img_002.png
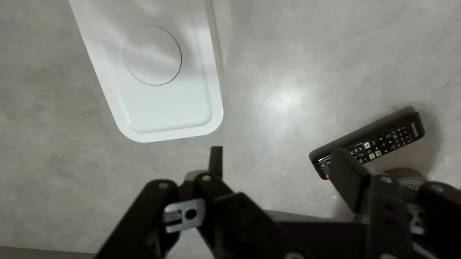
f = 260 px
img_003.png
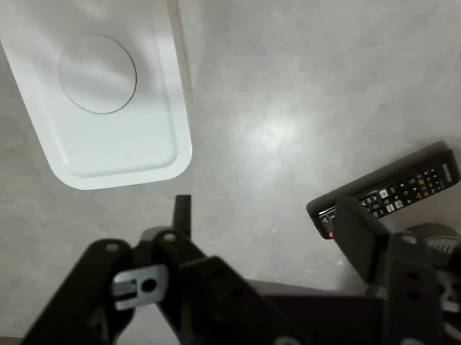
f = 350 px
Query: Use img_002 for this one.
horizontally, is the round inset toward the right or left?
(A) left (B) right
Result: A
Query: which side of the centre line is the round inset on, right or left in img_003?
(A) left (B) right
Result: A
